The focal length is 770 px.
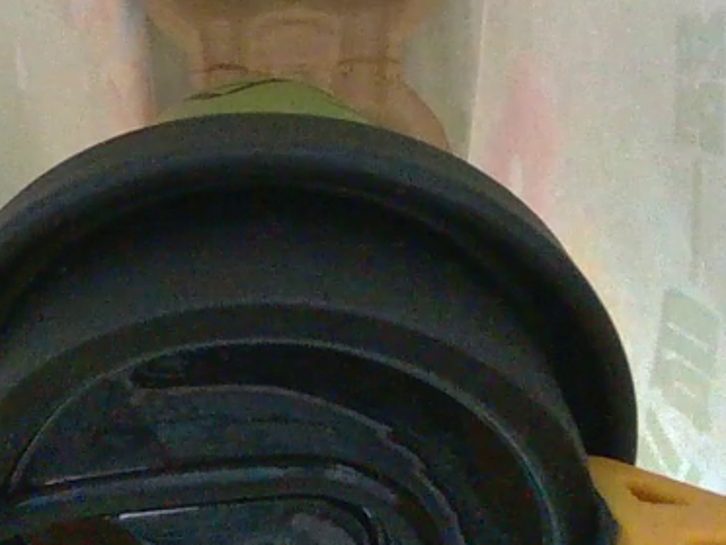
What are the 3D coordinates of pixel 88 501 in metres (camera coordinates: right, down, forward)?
(-0.027, 0.022, 0.074)

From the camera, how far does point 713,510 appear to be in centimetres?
8.2

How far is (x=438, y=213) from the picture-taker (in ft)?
0.27

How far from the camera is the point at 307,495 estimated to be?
79mm

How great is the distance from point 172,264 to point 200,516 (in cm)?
2.9

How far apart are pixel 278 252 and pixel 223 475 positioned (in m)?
0.02

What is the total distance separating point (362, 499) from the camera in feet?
0.26

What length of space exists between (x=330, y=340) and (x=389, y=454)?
0.054 ft

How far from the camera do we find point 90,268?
73 millimetres

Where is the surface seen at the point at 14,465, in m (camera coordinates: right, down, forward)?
(-0.033, 0.019, 0.071)

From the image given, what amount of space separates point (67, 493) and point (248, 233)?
31 millimetres

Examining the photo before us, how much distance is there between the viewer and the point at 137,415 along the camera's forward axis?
0.240 ft

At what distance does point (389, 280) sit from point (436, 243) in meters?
0.01

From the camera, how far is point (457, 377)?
0.234 feet

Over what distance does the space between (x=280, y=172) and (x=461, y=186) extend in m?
0.02

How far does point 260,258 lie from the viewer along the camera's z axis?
0.228ft

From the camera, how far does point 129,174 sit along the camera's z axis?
73mm

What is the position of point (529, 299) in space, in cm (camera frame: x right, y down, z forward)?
(1.8, 0.3, 8.9)
